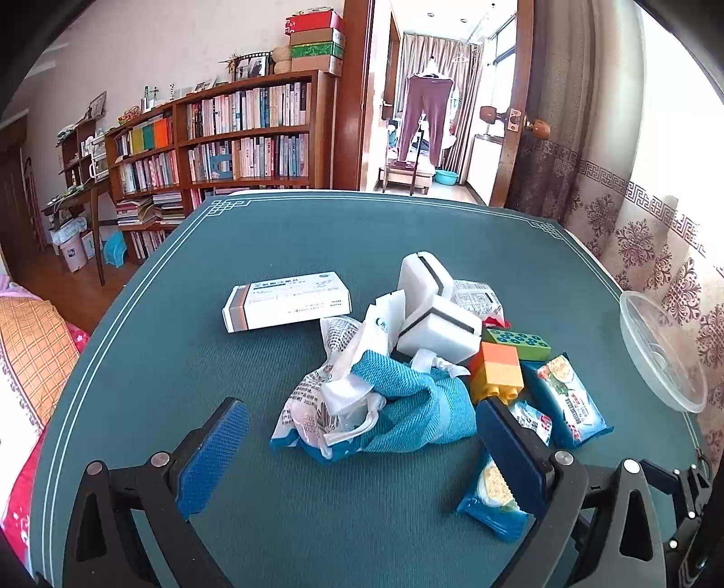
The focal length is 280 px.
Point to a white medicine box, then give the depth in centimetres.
(288, 306), 22 cm

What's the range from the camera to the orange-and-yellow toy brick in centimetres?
about 18 cm

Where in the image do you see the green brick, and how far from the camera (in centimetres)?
(518, 338), 22 cm

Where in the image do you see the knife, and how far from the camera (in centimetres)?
This image doesn't seem to have a knife in it.

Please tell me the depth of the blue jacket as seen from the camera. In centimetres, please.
I can't find the blue jacket in this picture.

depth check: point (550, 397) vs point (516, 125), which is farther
point (516, 125)

